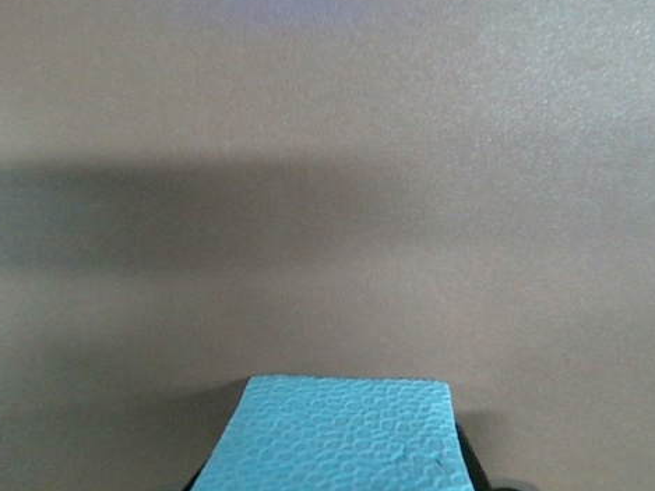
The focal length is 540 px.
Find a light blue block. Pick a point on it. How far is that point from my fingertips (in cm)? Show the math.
Where the fingertips would meet: pixel (347, 445), depth: about 16.4 cm
Light blue block: pixel (331, 480), depth: about 11.8 cm
Forward = object depth - fingertip depth = 11.8 - 16.4 = -4.6 cm
Right of the fingertips: about 0.0 cm
Down from the fingertips: about -0.9 cm
Distance = sqrt(forward^2 + right^2 + down^2) = sqrt((-4.6)^2 + 0.0^2 + (-0.9)^2) = 4.7 cm
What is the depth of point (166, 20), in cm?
13.8
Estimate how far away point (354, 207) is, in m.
0.148
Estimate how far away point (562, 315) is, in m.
0.155
